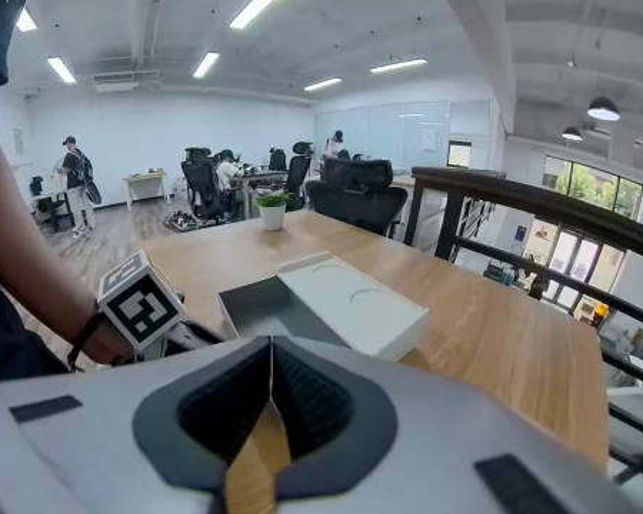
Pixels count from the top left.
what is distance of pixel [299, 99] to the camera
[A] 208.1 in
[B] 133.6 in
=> [A] 208.1 in
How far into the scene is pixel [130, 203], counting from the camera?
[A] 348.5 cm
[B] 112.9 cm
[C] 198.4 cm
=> [A] 348.5 cm
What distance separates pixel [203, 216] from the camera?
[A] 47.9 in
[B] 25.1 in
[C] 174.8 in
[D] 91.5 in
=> [D] 91.5 in
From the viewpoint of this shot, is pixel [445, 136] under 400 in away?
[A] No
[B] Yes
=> [B] Yes
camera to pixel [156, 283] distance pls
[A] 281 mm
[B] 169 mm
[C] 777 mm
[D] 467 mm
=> [B] 169 mm
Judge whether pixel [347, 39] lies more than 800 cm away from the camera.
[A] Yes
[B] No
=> [B] No
